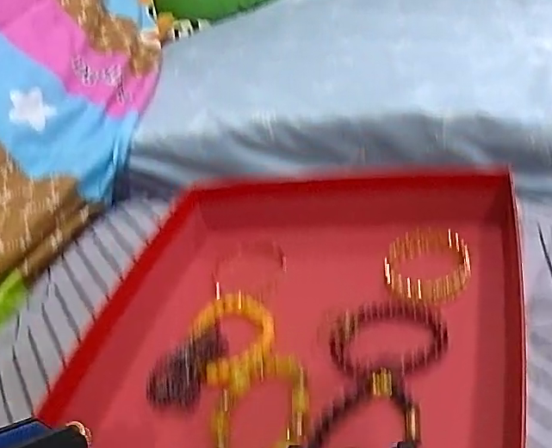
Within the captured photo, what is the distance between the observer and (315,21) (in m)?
0.829

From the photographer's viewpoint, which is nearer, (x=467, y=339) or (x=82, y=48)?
(x=467, y=339)

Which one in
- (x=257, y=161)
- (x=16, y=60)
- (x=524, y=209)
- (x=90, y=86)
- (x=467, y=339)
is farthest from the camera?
(x=90, y=86)

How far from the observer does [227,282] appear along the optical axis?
378 mm

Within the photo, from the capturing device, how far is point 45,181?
539mm

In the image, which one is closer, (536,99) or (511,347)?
(511,347)

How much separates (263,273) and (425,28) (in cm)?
48.7

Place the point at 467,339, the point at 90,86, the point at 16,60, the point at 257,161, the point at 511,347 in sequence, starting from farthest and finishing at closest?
the point at 90,86, the point at 16,60, the point at 257,161, the point at 467,339, the point at 511,347

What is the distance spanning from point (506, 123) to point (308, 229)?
0.199 metres

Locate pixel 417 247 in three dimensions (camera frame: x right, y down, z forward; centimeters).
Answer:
(9.5, 1.5, 35.3)

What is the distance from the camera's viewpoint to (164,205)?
510 mm

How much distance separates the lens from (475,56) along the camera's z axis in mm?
562

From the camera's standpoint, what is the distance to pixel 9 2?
61.6 cm

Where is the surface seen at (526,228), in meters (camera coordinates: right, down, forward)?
(0.173, -0.002, 0.343)

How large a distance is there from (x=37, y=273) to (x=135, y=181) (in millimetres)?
168

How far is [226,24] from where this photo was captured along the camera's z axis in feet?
3.238

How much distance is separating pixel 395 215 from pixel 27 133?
42.5cm

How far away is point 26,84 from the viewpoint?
1.911 ft

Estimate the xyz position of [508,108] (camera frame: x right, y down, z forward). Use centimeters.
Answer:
(20.1, -11.0, 43.7)

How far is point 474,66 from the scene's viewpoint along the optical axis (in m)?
0.537

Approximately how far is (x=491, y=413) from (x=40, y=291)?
15.26 inches

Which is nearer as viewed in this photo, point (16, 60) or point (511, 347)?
point (511, 347)

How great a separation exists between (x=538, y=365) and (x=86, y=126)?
0.549m
